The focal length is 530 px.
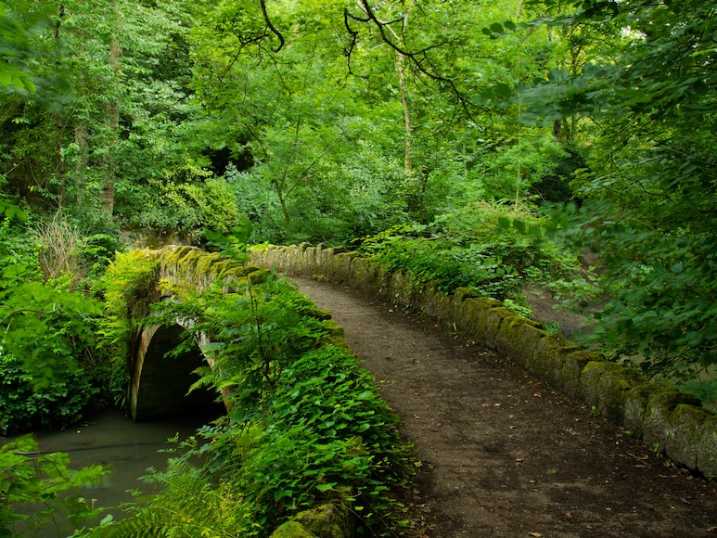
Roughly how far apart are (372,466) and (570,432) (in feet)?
6.18

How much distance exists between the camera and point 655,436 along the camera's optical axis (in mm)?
4087

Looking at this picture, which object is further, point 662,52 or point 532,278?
point 532,278

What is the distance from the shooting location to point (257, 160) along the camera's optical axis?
16020 mm

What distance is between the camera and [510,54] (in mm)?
10338

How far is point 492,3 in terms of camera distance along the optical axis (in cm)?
950

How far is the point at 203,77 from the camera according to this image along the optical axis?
753 centimetres

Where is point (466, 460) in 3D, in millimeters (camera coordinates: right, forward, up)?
(810, 4085, -1456)

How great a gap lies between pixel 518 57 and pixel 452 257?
572 cm

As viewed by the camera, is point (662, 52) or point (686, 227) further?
point (686, 227)

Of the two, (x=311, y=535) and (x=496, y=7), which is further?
(x=496, y=7)

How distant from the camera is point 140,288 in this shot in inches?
439

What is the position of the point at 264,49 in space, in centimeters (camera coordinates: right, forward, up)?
(-105, 585, 245)

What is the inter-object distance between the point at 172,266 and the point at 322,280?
3.15 metres

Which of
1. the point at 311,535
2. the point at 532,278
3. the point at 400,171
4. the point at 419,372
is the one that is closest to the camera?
the point at 311,535

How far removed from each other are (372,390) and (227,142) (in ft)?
34.4

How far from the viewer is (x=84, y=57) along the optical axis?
42.2 feet

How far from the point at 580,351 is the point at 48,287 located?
4.66 meters

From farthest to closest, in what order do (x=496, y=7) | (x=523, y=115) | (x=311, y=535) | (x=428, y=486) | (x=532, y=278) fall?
(x=496, y=7)
(x=532, y=278)
(x=428, y=486)
(x=311, y=535)
(x=523, y=115)

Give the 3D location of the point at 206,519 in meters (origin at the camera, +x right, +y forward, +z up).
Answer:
(-0.91, 3.10, -1.50)

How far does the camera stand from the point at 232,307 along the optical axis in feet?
15.5

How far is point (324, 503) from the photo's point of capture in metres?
3.03

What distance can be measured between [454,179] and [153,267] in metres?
7.29
